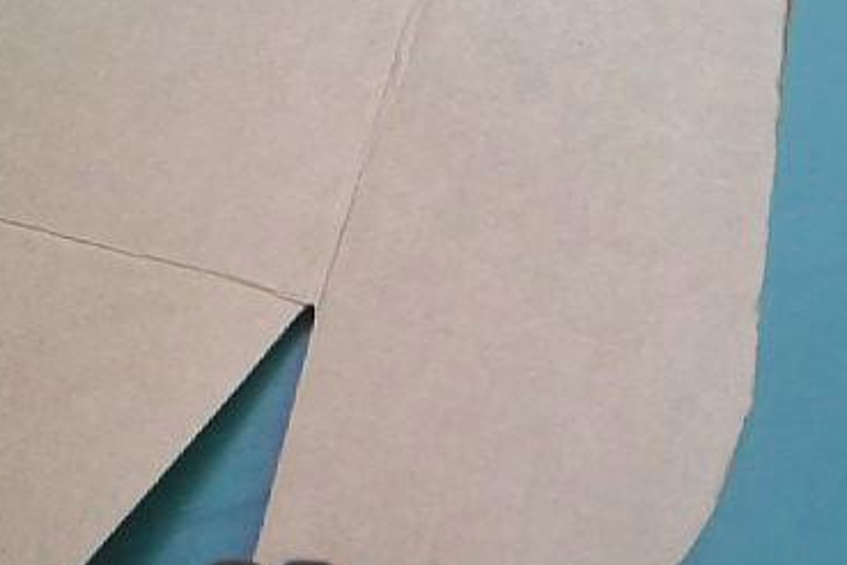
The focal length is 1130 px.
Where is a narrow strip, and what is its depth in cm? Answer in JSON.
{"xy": [558, 306], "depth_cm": 24.6}
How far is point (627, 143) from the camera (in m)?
0.265
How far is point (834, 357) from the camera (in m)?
0.245
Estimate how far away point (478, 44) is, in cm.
27.8
